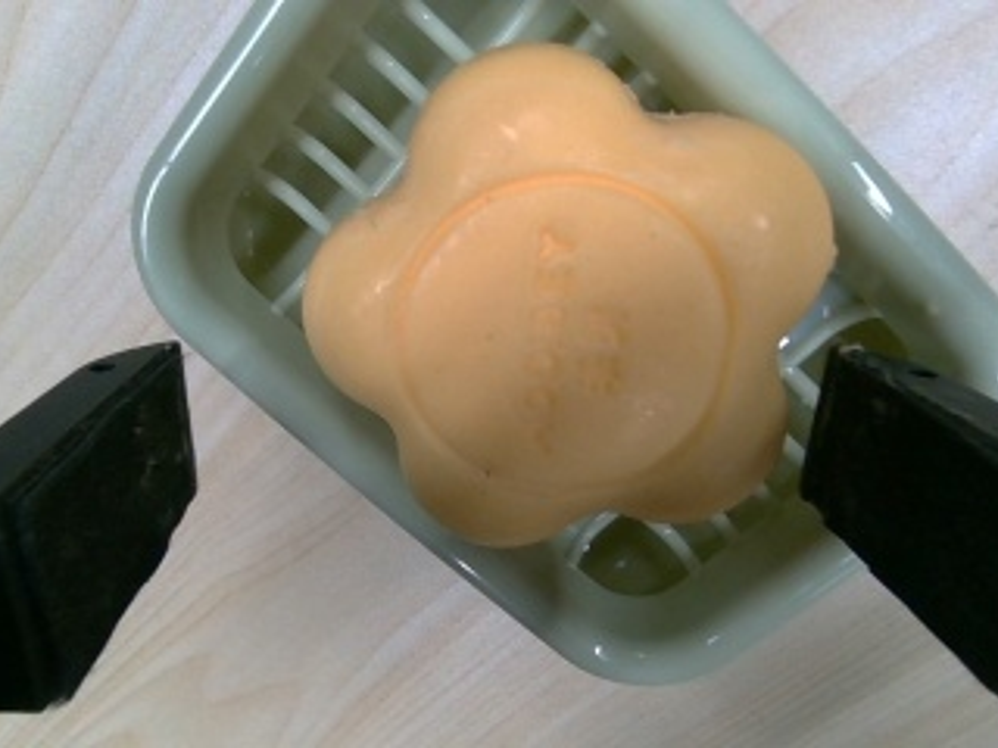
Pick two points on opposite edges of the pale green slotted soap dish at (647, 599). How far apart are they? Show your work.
Physical size ≈ 8.5 cm
Opposite edges: (352, 481), (785, 69)
Apparent size = √((785 − 352)² + (481 − 69)²) = 598 px
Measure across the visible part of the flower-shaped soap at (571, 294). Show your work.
Physical size ≈ 5.0 cm
Opposite edges: (471, 540), (645, 116)
Apparent size = √((645 − 471)² + (540 − 116)²) = 458 px
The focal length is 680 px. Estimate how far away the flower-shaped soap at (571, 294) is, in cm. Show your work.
Distance from the camera = focal length × physical size ÷ apparent size = 680 × 5.0 ÷ 458 = 7.4 cm
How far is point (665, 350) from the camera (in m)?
0.071
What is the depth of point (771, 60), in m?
0.086
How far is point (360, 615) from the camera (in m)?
0.160
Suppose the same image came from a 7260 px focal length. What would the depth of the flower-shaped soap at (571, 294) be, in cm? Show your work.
Distance from the camera = focal length × physical size ÷ apparent size = 7260 × 5.0 ÷ 458 = 79.3 cm
